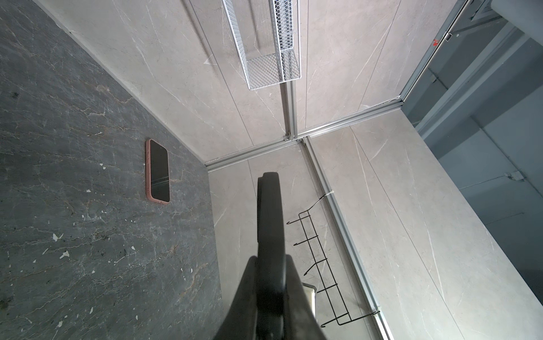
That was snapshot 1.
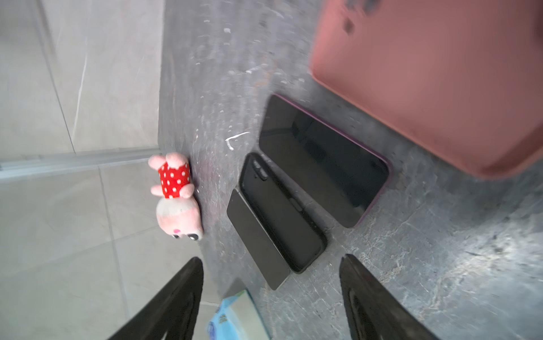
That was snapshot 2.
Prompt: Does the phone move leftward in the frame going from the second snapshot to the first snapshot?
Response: Yes.

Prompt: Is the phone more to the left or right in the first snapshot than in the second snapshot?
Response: Left.

